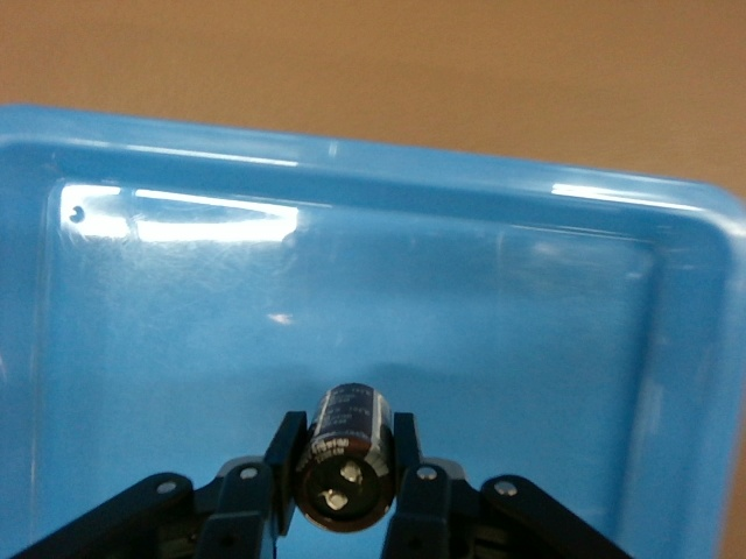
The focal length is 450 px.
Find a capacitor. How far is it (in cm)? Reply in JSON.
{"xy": [345, 465], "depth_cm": 12.7}
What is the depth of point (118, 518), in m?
0.098
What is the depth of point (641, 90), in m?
0.204
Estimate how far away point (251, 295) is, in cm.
20.5
